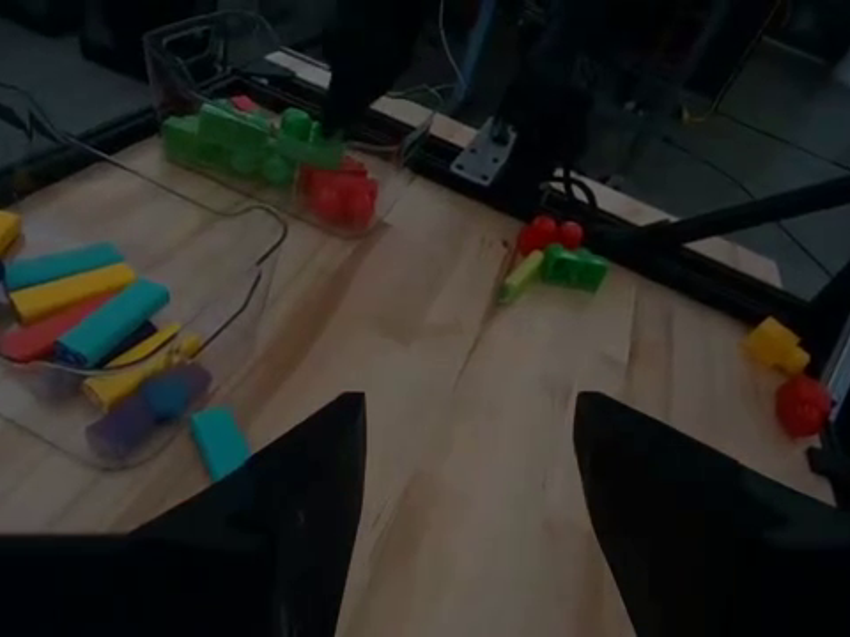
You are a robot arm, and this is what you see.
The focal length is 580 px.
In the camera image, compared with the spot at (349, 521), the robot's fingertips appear higher.
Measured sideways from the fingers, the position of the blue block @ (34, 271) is 0.283 m left.
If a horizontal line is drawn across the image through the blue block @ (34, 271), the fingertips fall below it.
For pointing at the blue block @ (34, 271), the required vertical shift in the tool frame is down.
